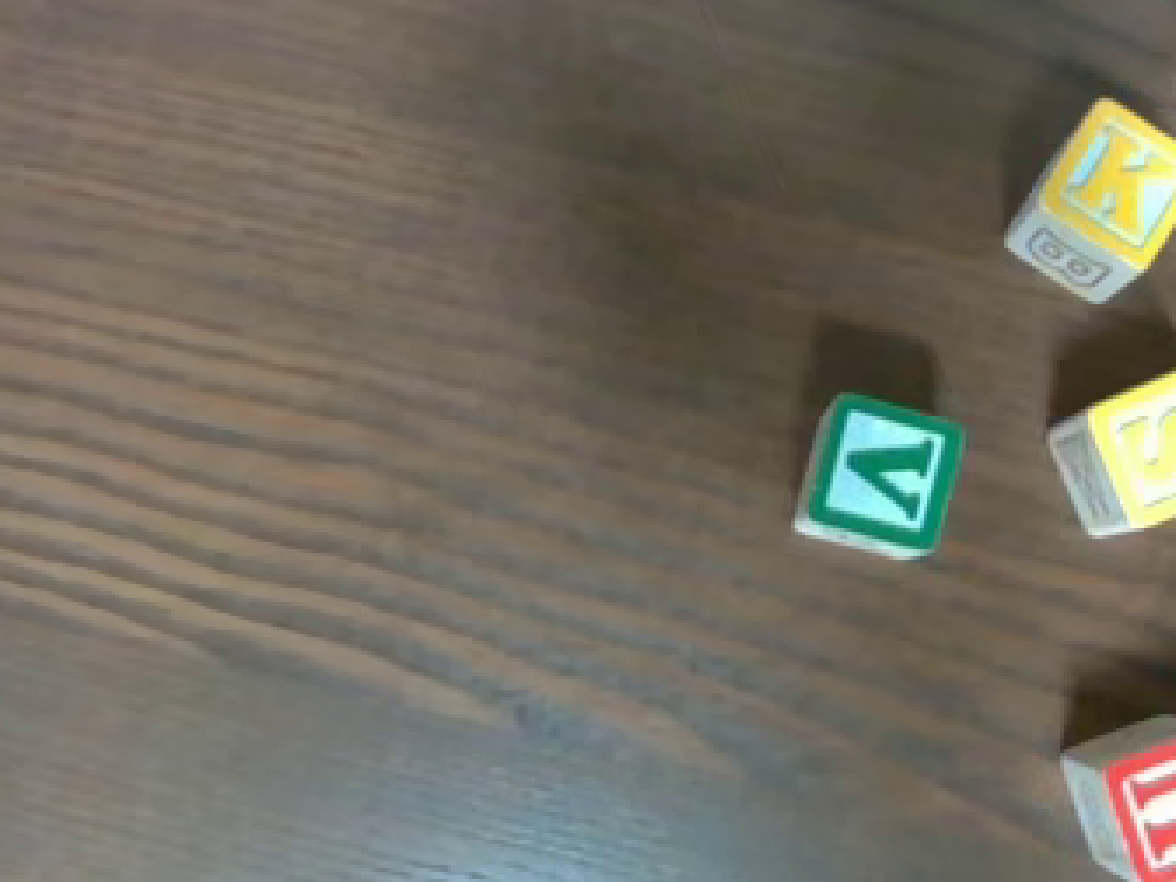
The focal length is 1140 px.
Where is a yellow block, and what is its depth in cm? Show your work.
Position in the image: (1128, 176)
Opposite edges: (1089, 235), (1159, 130)
Size in pixels = √((1159 − 1089)² + (235 − 130)²) = 126 px
Physical size ≈ 2.9 cm
Depth = focal length × physical size ÷ size in pixels = 1140 × 2.9 ÷ 126 = 26.2 cm
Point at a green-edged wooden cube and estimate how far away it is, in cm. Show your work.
Position in the image: (887, 446)
Opposite edges: (809, 459), (951, 497)
Size in pixels = √((951 − 809)² + (497 − 459)²) = 147 px
Physical size ≈ 3.3 cm
Depth = focal length × physical size ÷ size in pixels = 1140 × 3.3 ÷ 147 = 25.6 cm
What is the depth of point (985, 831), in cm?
28.6
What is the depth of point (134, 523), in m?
0.284
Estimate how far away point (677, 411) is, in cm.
28.7
